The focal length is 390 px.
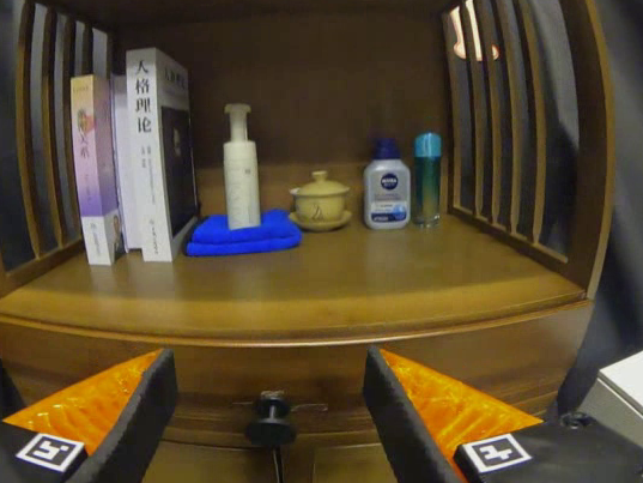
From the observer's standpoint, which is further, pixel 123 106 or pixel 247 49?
pixel 247 49

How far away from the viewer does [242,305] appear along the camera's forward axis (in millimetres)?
308

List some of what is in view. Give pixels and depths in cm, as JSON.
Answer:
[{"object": "countertop stand books", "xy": [139, 156], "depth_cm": 37.2}, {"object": "white pump bottle", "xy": [241, 168], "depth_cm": 47.1}, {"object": "yellow lidded cup", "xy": [321, 201], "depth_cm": 49.7}, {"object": "folded blue cloth", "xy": [243, 234], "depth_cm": 43.9}, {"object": "wooden cabinet", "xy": [283, 318], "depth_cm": 28.6}]

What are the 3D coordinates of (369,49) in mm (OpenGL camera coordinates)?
(81, 332, -531)

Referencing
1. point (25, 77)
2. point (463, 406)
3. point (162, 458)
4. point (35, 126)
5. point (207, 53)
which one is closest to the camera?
point (463, 406)

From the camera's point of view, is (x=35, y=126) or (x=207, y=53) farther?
(x=207, y=53)

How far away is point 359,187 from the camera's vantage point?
0.59 m

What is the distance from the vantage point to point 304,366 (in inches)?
10.72

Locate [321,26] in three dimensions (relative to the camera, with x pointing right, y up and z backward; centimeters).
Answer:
(0.8, 37.2, -51.5)

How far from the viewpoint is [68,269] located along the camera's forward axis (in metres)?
0.36

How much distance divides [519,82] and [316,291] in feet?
1.11

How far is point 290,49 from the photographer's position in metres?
0.52

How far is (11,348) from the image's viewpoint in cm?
25.5

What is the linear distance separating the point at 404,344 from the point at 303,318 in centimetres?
7.7

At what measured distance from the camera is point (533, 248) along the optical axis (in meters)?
0.37

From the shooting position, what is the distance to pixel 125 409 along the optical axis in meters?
0.10

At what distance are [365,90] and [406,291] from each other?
38.1 centimetres

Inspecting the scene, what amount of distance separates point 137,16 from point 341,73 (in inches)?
12.80
